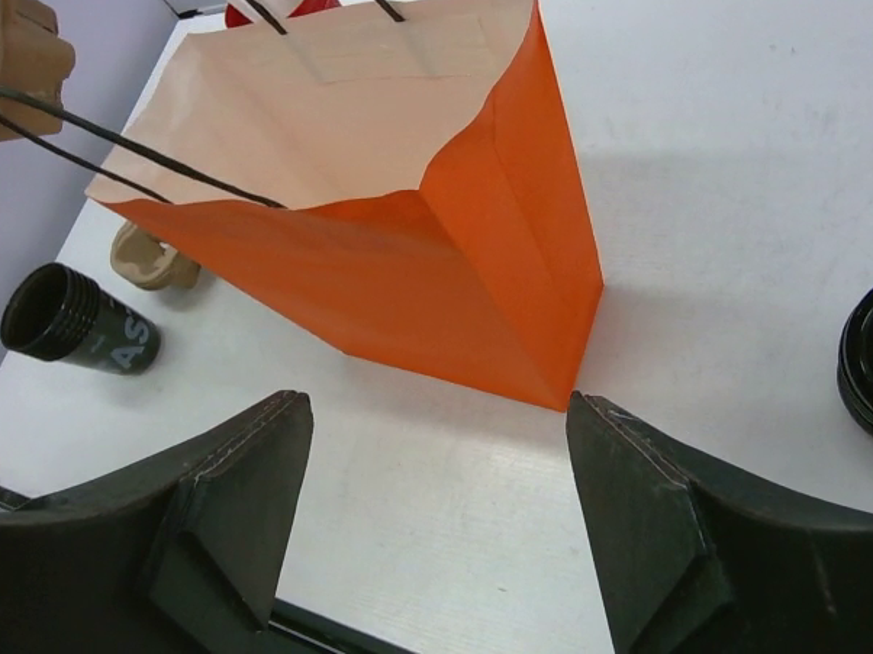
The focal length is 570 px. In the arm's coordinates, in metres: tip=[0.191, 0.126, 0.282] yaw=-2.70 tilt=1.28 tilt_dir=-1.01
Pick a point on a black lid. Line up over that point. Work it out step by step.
Black lid: pixel (872, 348)
Spot straight below the gripper: (586, 478)
Offset right in the picture ≈ 0.162 m
Offset up in the picture ≈ 0.051 m
Picture right, in the arm's axes = (cos(yaw), sin(yaw)) = (cos(-2.70), sin(-2.70)) = (-0.904, -0.427)
Picture up, in the arm's axes = (-sin(yaw), cos(yaw)) = (0.427, -0.904)
Move = offset right × picture right + offset up × picture up = 0.162 × (-0.904, -0.427) + 0.051 × (0.427, -0.904) = (-0.125, -0.115) m
New position = tip + move = (0.191, 0.126) + (-0.125, -0.115) = (0.066, 0.011) m
Distance to move = √((-0.125)² + (-0.115)²) = 0.170 m
Lined up before moving (within 0.02 m)? 0.170 ≥ 0.02, so no
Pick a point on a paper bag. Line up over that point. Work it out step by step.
Paper bag: pixel (428, 247)
Spot straight below the gripper: (586, 478)
Offset right in the picture ≈ -0.025 m
Offset up in the picture ≈ 0.073 m
Picture right, in the arm's axes = (cos(yaw), sin(yaw)) = (cos(-2.70), sin(-2.70)) = (-0.904, -0.427)
Picture up, in the arm's axes = (-sin(yaw), cos(yaw)) = (0.427, -0.904)
Move = offset right × picture right + offset up × picture up = -0.025 × (-0.904, -0.427) + 0.073 × (0.427, -0.904) = (0.054, -0.055) m
New position = tip + move = (0.191, 0.126) + (0.054, -0.055) = (0.245, 0.071) m
Distance to move = √(0.054² + (-0.055)²) = 0.077 m
Lined up before moving (within 0.02 m)? 0.077 ≥ 0.02, so no
